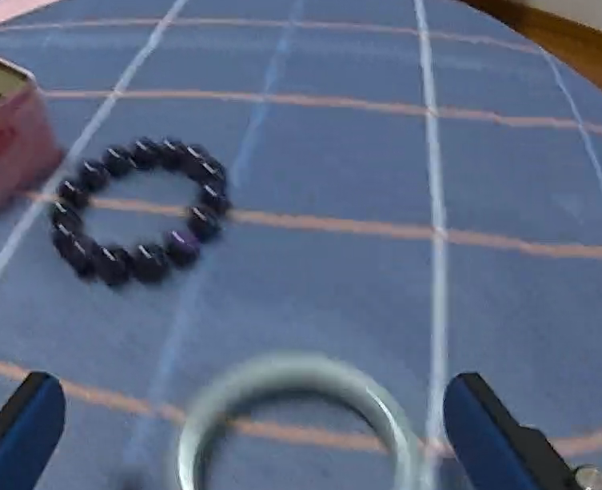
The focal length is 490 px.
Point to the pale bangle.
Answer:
(301, 467)

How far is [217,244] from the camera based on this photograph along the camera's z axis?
196 mm

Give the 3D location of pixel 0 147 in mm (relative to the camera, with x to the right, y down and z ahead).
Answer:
(-141, -46, 197)

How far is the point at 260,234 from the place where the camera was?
0.658 ft

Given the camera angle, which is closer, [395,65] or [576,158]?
[576,158]

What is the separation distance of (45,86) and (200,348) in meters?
0.225

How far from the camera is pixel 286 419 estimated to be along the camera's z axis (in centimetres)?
15.0

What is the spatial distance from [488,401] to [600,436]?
0.257 ft

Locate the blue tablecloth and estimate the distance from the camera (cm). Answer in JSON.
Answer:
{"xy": [504, 174], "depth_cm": 22.2}

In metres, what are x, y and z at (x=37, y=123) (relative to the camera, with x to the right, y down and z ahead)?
(-0.128, -0.060, 0.211)

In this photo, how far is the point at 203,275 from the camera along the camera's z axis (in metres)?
0.186

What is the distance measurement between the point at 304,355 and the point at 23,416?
0.098m

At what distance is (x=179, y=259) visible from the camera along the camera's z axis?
188 mm

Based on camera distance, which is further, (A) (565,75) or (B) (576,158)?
(A) (565,75)

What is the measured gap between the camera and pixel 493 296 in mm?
179

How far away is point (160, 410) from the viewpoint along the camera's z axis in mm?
150

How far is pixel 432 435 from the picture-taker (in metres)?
0.144

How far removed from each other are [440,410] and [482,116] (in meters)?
0.168
